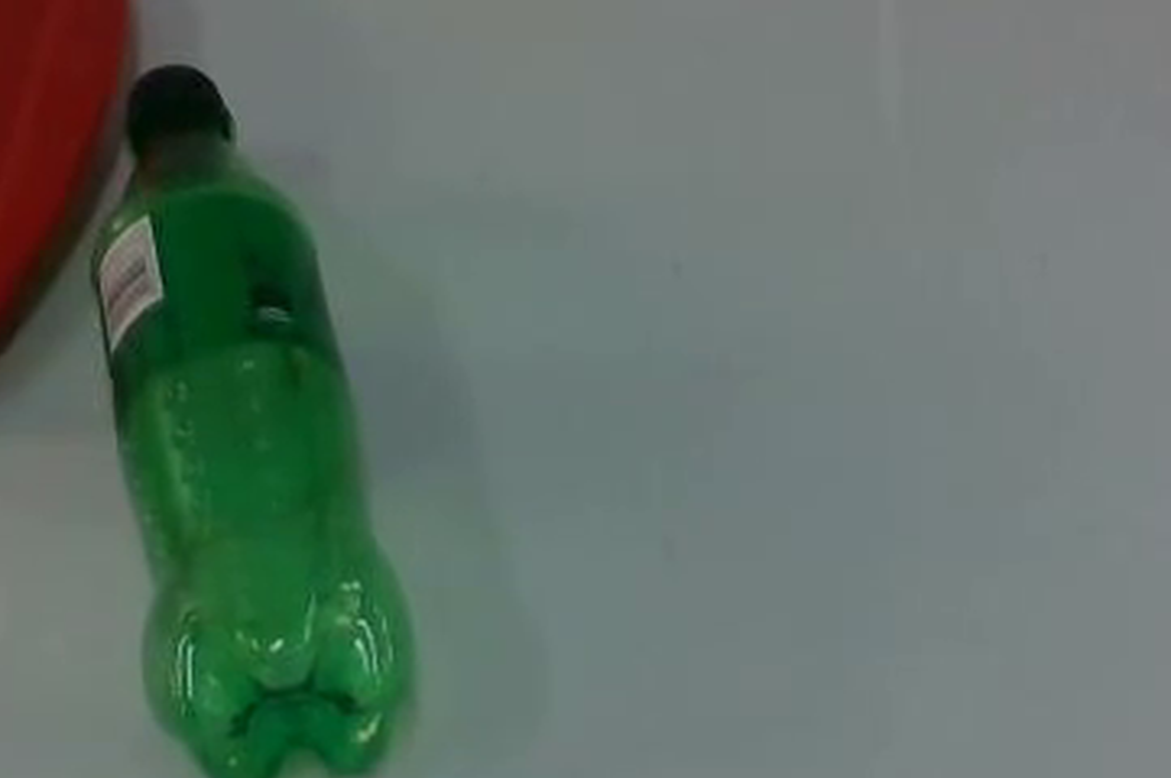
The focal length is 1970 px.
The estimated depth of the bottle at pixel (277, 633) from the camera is 44.8 centimeters.
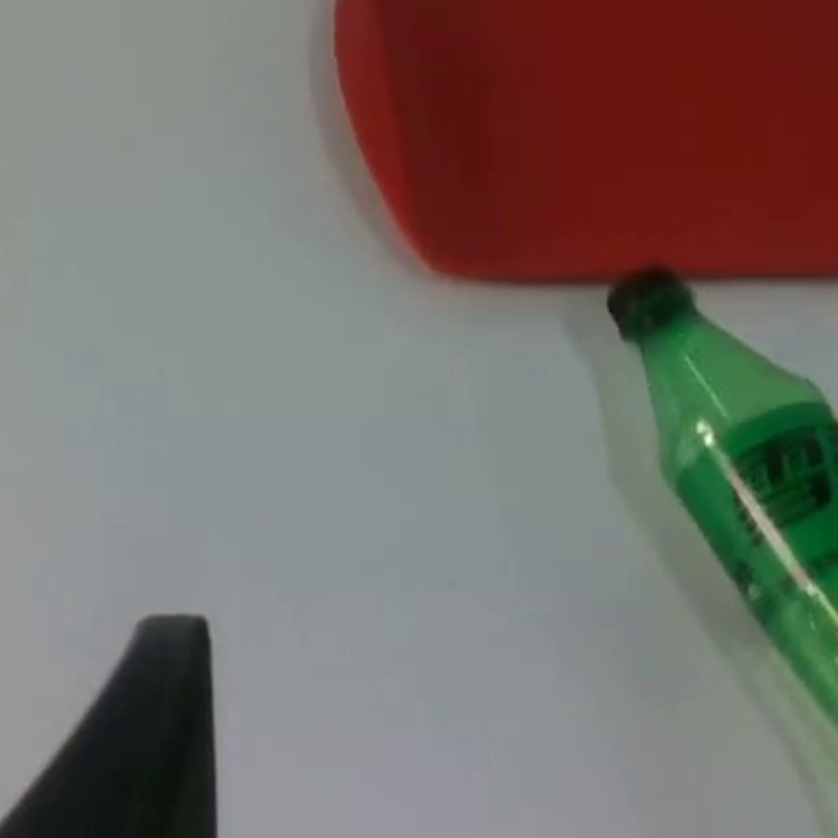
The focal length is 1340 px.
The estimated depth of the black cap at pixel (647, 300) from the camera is 52.6 centimeters.
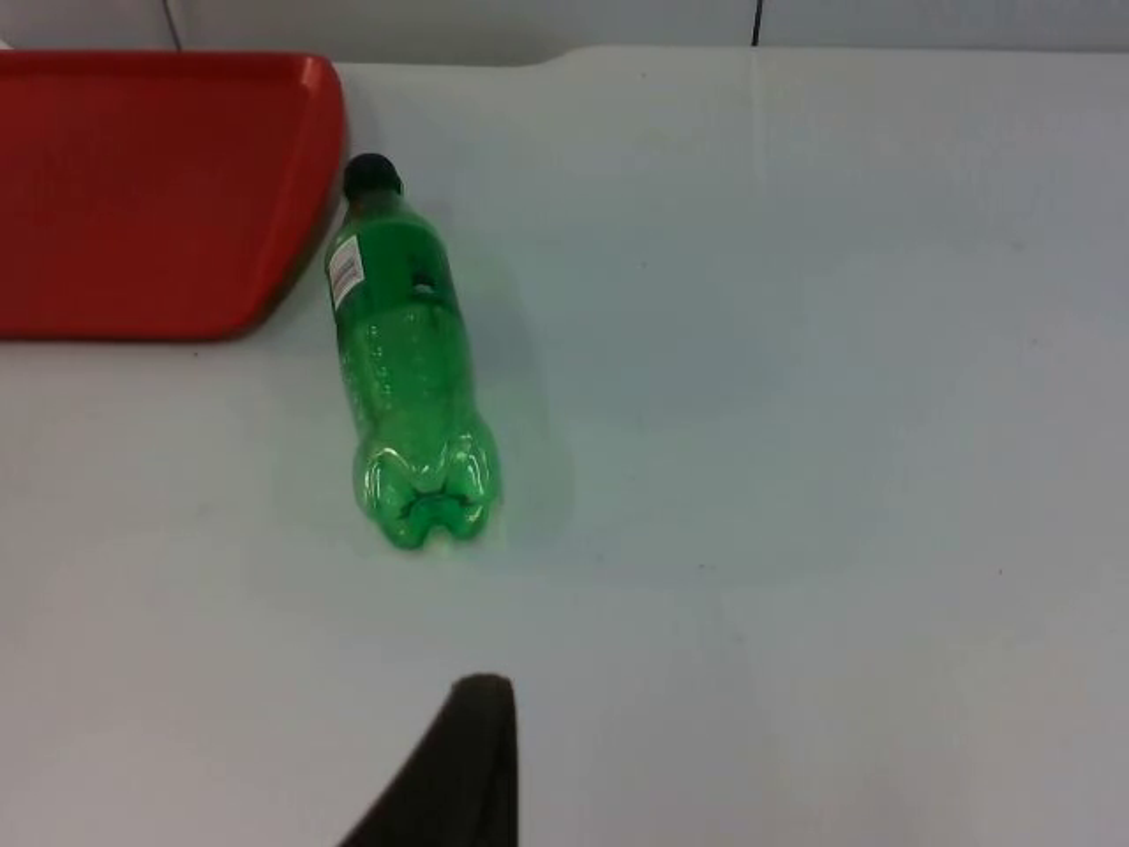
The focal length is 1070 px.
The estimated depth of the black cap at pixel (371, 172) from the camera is 58.0 centimeters.
